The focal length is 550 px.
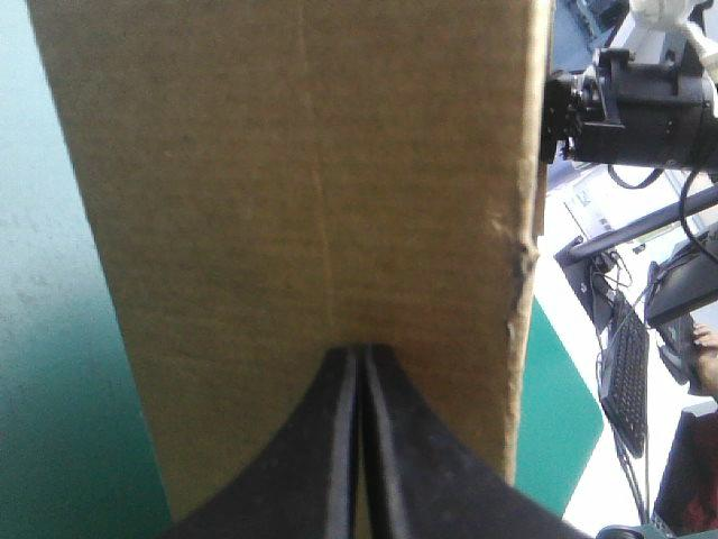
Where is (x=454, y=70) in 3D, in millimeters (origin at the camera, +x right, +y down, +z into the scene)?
(17, -29, 93)

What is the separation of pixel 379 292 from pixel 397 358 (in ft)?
0.050

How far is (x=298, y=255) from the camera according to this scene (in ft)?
0.382

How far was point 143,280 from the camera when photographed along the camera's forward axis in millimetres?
134

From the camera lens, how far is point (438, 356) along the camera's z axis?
0.376 feet

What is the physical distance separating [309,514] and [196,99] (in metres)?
0.080

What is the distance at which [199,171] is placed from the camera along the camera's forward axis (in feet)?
0.382

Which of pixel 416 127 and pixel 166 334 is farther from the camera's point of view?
pixel 166 334

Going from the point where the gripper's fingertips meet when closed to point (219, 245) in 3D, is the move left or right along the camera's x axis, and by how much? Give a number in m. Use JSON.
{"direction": "left", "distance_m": 0.031}

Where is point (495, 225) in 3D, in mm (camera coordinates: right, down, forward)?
(26, -3, 101)

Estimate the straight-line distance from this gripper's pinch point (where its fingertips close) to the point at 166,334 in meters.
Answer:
0.052

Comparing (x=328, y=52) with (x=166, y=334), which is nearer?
(x=328, y=52)

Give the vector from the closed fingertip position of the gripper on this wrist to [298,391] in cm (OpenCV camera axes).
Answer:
(-1.5, 0.3, 1.0)

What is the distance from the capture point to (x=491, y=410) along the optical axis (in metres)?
0.116

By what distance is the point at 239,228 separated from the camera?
0.389 feet

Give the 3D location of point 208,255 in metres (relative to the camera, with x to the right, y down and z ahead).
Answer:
(-0.033, 0.003, 0.124)

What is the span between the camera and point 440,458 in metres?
0.075

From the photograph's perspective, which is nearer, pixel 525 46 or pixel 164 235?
pixel 525 46

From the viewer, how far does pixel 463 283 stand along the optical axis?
0.107m

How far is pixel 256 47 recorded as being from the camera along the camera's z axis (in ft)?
0.337

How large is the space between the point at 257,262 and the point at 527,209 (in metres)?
0.057

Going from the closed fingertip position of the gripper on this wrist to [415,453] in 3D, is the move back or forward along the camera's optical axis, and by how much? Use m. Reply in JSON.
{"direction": "back", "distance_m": 0.043}

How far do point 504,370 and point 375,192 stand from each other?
44mm

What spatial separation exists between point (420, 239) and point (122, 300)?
3.09 inches
